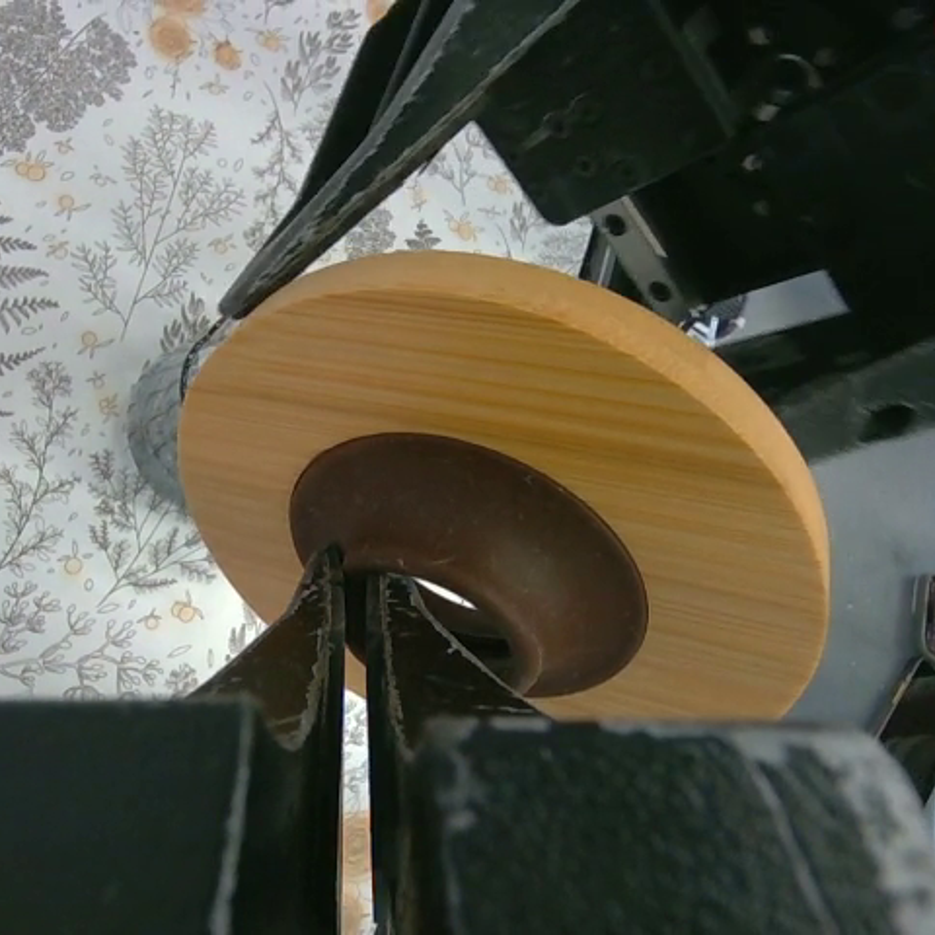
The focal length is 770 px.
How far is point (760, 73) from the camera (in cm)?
14.1
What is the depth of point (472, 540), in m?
0.132
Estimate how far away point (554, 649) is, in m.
0.140
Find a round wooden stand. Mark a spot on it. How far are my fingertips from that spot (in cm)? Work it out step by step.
Where the fingertips would meet: pixel (357, 570), depth ≈ 14.9 cm
Round wooden stand: pixel (509, 439), depth ≈ 11.8 cm
Ahead = object depth - fingertip depth = 11.8 - 14.9 = -3.1 cm
Right of the fingertips ≈ 2.4 cm
Down from the fingertips ≈ -2.4 cm
Total distance = sqrt(ahead^2 + right^2 + down^2) = sqrt((-3.1)^2 + 2.4^2 + (-2.4)^2) = 4.6 cm
